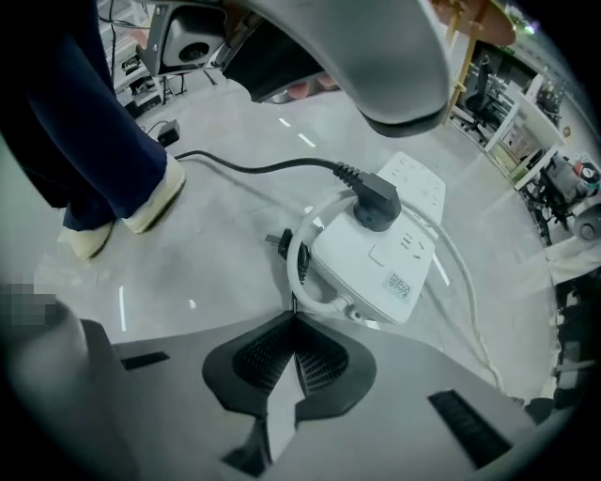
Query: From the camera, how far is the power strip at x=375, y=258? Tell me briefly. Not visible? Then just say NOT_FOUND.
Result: In this image, the depth of the power strip at x=375, y=258 is roughly 96mm.
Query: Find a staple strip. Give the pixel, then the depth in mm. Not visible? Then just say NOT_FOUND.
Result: NOT_FOUND
